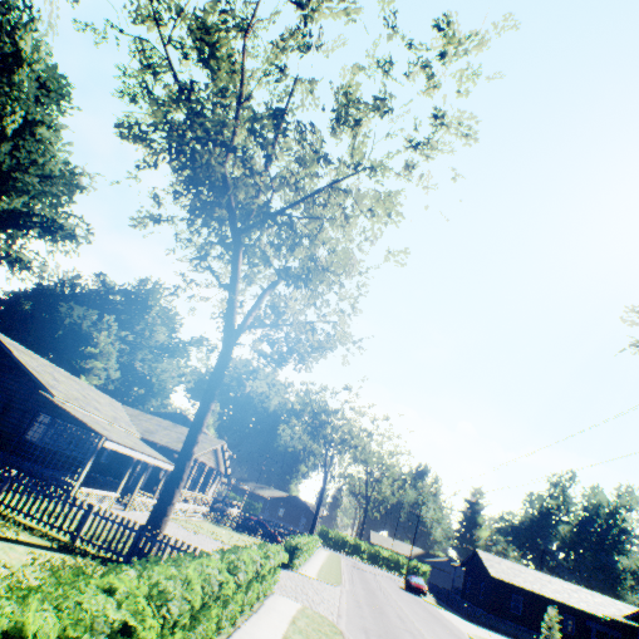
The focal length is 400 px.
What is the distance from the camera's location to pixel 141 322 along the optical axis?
65568 millimetres

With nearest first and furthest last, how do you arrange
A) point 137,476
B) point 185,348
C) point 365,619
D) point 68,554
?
1. point 68,554
2. point 365,619
3. point 137,476
4. point 185,348

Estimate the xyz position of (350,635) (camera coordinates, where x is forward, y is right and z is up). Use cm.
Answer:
(1447, 117, -1194)

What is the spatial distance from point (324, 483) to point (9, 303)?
1970 inches

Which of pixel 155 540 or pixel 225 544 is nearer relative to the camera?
pixel 155 540

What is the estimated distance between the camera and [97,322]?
60.6 metres

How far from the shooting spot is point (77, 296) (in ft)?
215

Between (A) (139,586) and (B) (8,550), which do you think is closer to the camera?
(A) (139,586)

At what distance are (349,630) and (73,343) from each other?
2148 inches

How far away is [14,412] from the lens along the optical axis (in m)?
21.0

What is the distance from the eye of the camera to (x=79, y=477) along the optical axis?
757 inches

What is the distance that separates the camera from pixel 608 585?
7285 centimetres

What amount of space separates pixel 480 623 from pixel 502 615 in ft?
13.9

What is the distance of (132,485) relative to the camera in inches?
1190

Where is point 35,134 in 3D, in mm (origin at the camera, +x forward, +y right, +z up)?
(40476, -27885, 17966)

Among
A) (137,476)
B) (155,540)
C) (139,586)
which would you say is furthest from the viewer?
(137,476)

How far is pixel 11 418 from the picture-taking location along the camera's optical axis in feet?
68.3

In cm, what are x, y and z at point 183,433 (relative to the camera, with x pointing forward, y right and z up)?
(3322, -1142, -969)

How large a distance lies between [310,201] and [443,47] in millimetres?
6753

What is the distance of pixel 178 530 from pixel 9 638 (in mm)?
24811

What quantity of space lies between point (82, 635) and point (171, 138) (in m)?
16.3

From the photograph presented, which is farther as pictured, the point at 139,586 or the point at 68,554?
the point at 68,554

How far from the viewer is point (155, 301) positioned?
6915cm
